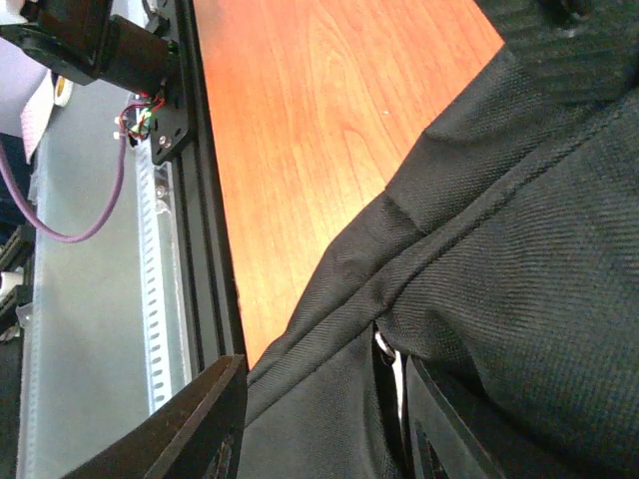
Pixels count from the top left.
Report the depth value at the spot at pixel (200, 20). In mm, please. About 389 millimeters from the camera.
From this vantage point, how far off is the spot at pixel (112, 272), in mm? Looks like 443 millimeters.
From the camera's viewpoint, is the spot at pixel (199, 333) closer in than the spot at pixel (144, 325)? yes
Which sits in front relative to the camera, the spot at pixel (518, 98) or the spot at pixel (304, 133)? The spot at pixel (518, 98) is in front.
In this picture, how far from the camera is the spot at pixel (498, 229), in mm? Roughly 83 millimeters from the viewpoint.
